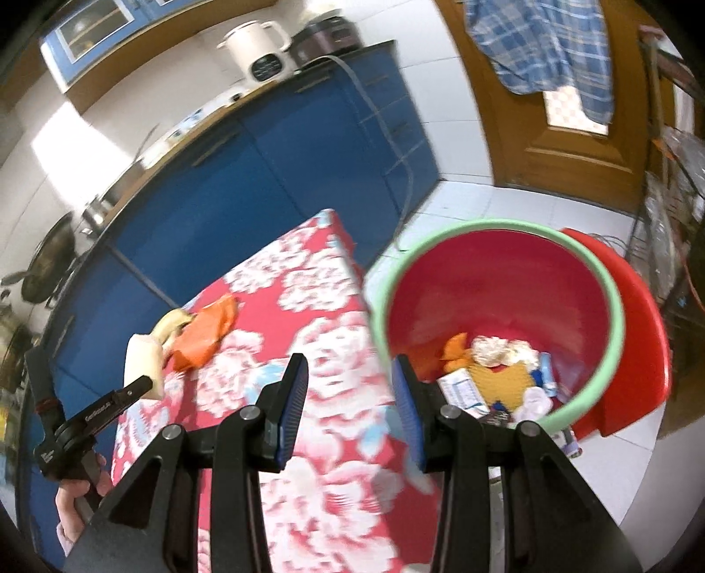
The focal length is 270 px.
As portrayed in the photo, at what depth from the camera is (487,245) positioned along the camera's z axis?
0.300 metres

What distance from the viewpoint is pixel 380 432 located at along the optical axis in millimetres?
182

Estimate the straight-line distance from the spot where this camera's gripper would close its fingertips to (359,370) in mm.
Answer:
100

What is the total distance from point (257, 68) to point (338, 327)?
914mm

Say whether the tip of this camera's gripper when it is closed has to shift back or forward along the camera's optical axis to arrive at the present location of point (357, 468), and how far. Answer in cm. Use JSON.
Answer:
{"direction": "forward", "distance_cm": 4.0}

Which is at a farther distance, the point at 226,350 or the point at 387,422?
the point at 226,350

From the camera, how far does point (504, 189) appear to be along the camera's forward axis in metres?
1.059

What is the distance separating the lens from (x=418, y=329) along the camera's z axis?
34.5 cm

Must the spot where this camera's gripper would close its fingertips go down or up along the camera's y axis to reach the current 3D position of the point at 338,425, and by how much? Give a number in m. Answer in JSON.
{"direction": "down", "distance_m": 0.070}

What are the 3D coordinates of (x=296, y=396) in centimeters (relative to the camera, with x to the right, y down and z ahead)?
(-2.0, 3.9, 9.5)

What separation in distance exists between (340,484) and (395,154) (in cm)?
112.6

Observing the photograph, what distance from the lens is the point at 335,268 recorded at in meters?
0.327

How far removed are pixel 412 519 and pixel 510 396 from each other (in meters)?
0.273

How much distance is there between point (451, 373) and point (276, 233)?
622 mm

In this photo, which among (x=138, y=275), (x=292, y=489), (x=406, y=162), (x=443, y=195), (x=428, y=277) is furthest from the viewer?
(x=443, y=195)

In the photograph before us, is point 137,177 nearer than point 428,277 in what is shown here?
No

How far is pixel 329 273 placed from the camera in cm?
32.7

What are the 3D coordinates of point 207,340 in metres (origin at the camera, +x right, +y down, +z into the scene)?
(-0.195, 0.065, 0.328)

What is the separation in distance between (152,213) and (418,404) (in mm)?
709

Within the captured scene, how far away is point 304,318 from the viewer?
29.7 cm

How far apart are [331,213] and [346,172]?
1.695 ft

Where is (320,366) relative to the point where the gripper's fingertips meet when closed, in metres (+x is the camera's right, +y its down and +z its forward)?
(-0.029, 0.033, 0.116)

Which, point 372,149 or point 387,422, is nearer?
point 387,422

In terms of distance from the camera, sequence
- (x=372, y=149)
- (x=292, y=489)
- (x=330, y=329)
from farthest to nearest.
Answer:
(x=372, y=149)
(x=330, y=329)
(x=292, y=489)

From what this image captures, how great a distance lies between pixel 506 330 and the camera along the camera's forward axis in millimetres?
388

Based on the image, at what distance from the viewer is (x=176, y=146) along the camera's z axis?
48.6cm

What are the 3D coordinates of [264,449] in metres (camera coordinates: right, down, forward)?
(-0.025, 0.046, 0.066)
